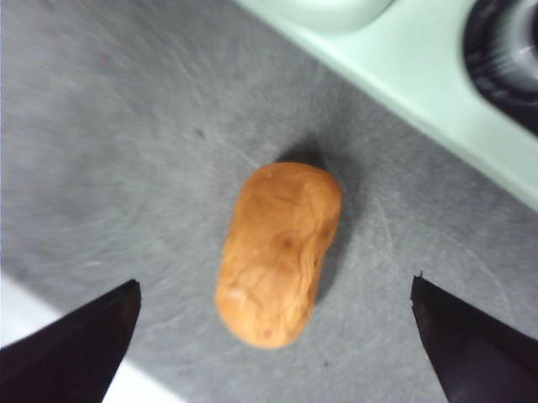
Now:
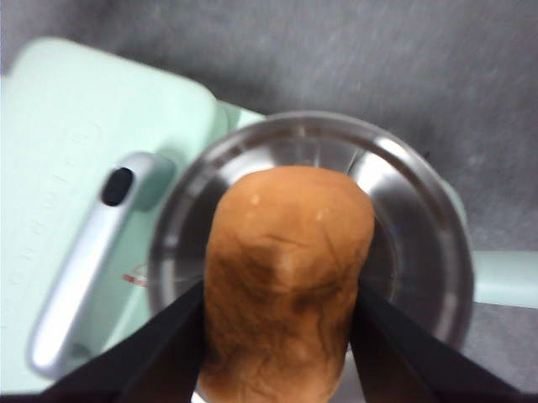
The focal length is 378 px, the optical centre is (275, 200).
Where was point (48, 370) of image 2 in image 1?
out of view
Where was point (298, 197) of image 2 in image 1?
moved
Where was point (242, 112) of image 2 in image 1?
out of view
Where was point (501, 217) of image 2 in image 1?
out of view
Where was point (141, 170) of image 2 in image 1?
out of view
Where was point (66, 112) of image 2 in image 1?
out of view
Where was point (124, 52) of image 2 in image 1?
out of view
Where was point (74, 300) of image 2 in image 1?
out of view
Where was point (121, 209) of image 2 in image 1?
out of view
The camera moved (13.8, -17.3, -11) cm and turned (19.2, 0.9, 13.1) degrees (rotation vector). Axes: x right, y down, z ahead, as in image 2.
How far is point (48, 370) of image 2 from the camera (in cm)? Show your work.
In image 1: out of view, so can't triangulate
Depth ≈ 20.7 cm
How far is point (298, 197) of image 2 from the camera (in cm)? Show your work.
In image 1: it moved, so can't triangulate
Depth ≈ 10.1 cm
